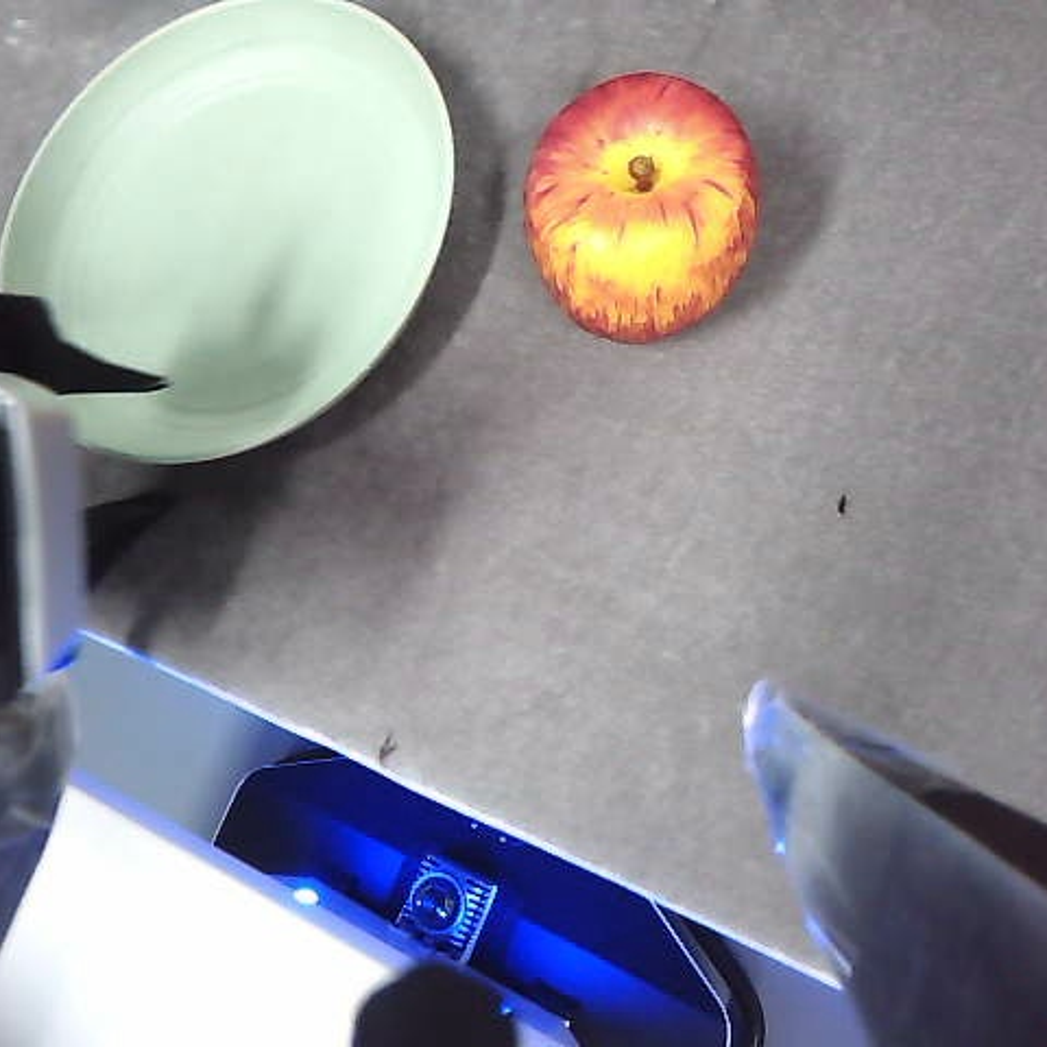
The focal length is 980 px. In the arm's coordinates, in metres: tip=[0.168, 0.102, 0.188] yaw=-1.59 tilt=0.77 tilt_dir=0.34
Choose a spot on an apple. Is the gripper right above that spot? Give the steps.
Apple: at (642, 208)
Going straight down, the gripper lands at: (605, 798)
Gap right in the image ≈ 0.028 m
Gap up in the image ≈ 0.155 m
Image right, in the arm's axes = (cos(yaw), sin(yaw)) = (cos(-1.59), sin(-1.59)) = (-0.019, -1.000)
Image up, in the arm's axes = (-sin(yaw), cos(yaw)) = (1.000, -0.019)
Move = gap right × image right + gap up × image up = 0.028 × (-0.019, -1.000) + 0.155 × (1.000, -0.019) = (0.154, -0.031) m
New position = tip + move = (0.168, 0.102) + (0.154, -0.031) = (0.322, 0.071) m
Length of the move = √(0.154² + (-0.031)²) = 0.157 m
Lined up (within 0.02 m)? 0.157 ≥ 0.02, so no
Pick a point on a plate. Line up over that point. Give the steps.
Plate: at (251, 197)
Going straight down, the gripper lands at: (605, 798)
Gap right in the image ≈ -0.134 m
Gap up in the image ≈ 0.243 m
Image right, in the arm's axes = (cos(yaw), sin(yaw)) = (cos(-1.59), sin(-1.59)) = (-0.019, -1.000)
Image up, in the arm's axes = (-sin(yaw), cos(yaw)) = (1.000, -0.019)
Move = gap right × image right + gap up × image up = -0.134 × (-0.019, -1.000) + 0.243 × (1.000, -0.019) = (0.246, 0.129) m
New position = tip + move = (0.168, 0.102) + (0.246, 0.129) = (0.414, 0.231) m
Length of the move = √(0.246² + 0.129²) = 0.278 m
Lined up already (within 0.02 m)? 0.278 ≥ 0.02, so no
